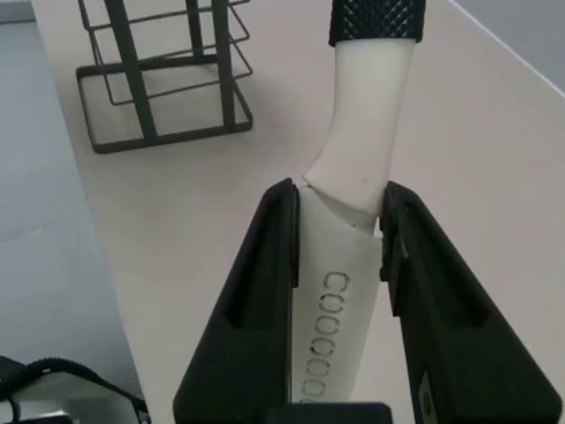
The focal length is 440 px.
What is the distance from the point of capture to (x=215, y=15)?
33.9cm

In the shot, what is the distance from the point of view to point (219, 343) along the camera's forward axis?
0.244 feet

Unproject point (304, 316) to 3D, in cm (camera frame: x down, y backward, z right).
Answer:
(3.1, -13.0, 0.7)

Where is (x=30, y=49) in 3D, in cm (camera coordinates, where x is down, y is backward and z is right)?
(-56.2, -155.8, -86.6)

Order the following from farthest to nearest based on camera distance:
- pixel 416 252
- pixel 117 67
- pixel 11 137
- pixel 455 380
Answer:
pixel 11 137 → pixel 117 67 → pixel 416 252 → pixel 455 380

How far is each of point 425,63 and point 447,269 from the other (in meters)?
0.466

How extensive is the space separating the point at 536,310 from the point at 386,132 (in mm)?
299

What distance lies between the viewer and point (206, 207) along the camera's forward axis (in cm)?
37.4

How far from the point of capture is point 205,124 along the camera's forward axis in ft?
1.395

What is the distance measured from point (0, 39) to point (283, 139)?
63.18 inches

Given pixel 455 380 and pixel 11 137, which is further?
pixel 11 137

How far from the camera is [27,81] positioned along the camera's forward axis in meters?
1.487

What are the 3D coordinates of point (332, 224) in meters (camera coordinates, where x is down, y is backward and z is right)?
(0.003, -0.116, 0.013)

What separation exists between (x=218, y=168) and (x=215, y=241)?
75 mm

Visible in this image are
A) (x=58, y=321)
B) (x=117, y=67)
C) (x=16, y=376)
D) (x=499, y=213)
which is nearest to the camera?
(x=499, y=213)

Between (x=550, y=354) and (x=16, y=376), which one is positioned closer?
(x=550, y=354)

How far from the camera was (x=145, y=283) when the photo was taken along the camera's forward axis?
13.19 inches

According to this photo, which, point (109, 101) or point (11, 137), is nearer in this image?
point (109, 101)

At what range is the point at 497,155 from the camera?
422 mm

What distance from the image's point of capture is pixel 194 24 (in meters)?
0.454

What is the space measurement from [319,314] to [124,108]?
1.203 feet

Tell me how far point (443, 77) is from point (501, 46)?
11.6cm

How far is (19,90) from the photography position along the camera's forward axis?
146.0 centimetres
